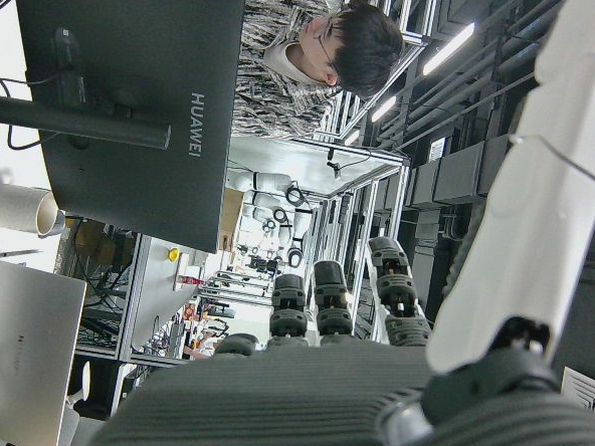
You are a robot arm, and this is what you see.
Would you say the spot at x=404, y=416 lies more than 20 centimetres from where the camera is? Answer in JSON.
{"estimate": false}

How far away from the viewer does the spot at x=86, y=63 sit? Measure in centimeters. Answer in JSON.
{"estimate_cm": 69.1}

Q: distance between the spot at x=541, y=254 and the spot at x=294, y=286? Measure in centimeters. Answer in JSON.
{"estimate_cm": 17.1}

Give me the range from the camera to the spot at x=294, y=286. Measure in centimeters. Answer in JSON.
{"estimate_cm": 25.7}

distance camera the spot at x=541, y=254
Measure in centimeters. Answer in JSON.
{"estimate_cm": 9.7}

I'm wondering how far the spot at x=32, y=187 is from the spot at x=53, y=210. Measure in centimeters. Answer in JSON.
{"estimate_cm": 5.9}

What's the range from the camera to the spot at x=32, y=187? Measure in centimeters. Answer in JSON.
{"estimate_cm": 90.1}

